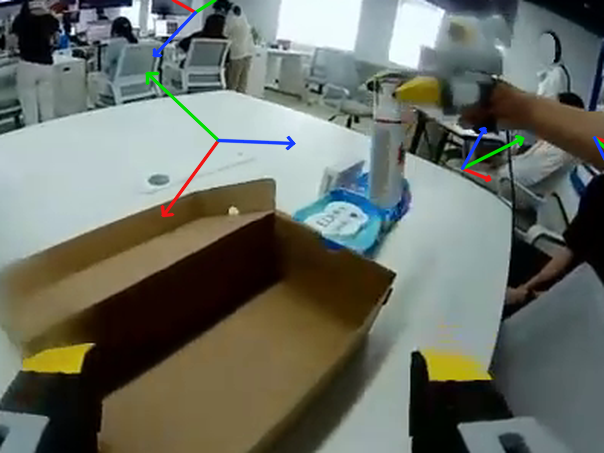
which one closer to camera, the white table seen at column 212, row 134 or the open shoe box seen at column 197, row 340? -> the open shoe box
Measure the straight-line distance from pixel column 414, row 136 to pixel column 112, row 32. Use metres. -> 2.47 metres
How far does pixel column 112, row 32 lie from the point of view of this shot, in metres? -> 1.96 metres
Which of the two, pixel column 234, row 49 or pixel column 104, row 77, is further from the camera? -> pixel column 234, row 49
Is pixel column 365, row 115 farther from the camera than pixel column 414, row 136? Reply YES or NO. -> YES
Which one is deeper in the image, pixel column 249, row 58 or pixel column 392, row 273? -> pixel column 249, row 58
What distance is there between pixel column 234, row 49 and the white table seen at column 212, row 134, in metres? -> 2.77 metres
